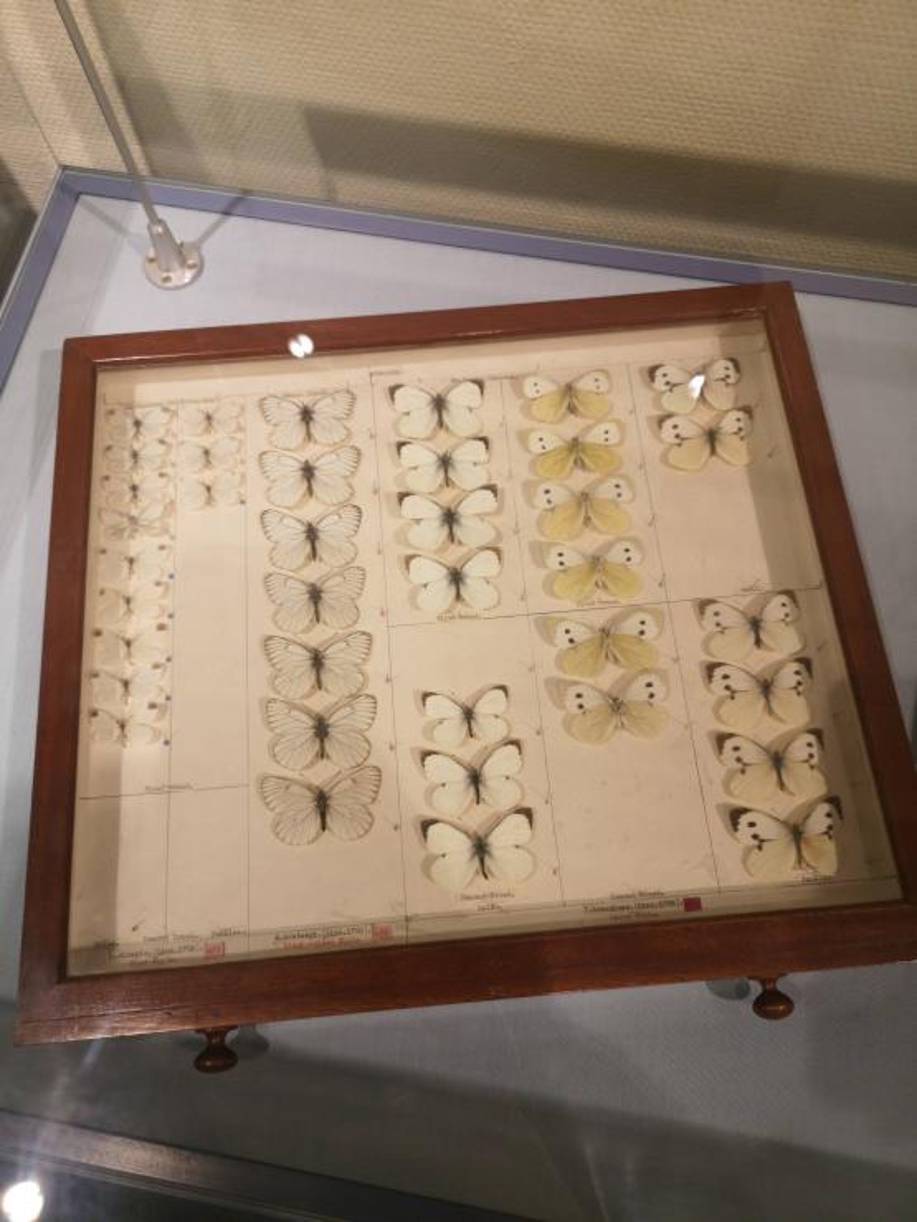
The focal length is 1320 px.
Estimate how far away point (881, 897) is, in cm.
72.2
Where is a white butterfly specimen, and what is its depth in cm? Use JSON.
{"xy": [321, 806], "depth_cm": 74.9}
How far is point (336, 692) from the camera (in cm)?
77.4
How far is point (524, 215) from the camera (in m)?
0.940
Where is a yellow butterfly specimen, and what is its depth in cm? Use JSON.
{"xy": [607, 644], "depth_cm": 77.7}
